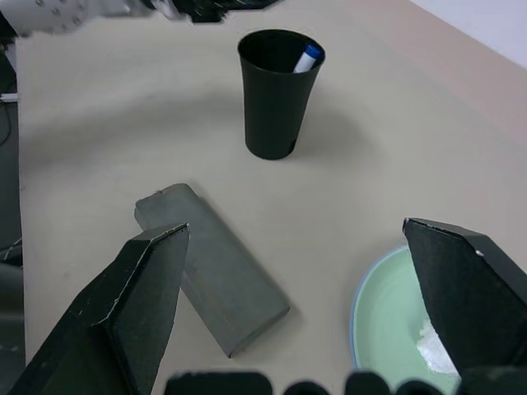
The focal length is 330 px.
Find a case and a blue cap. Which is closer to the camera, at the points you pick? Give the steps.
Case: pixel (209, 280), depth: about 25.2 cm
Blue cap: pixel (311, 52), depth: about 30.9 cm
Compare the depths: 25.2 < 30.9
Answer: case
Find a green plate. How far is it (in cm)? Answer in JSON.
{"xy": [384, 317], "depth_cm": 25.7}
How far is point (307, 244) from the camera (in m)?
0.30
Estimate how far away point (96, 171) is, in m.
0.34
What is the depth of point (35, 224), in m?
0.30
